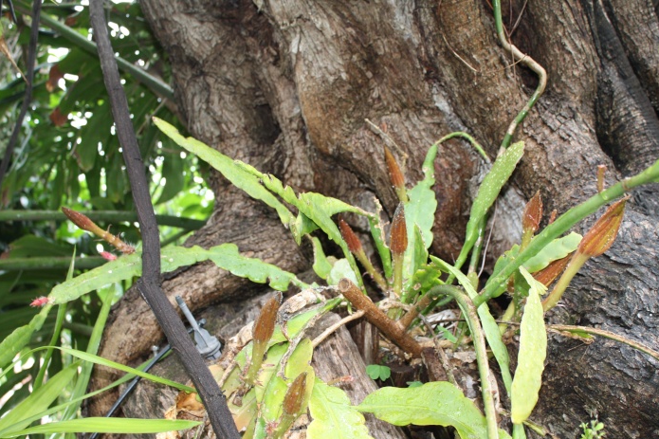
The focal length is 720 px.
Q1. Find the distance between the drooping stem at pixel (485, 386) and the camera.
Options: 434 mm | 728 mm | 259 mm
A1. 728 mm

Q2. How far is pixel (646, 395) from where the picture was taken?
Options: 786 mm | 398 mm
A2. 786 mm

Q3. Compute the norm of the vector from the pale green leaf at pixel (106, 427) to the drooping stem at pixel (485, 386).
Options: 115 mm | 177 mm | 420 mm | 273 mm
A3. 420 mm

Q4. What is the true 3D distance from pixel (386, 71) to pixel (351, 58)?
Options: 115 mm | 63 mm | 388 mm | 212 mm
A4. 63 mm

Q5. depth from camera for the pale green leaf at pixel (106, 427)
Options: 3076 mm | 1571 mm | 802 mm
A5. 802 mm

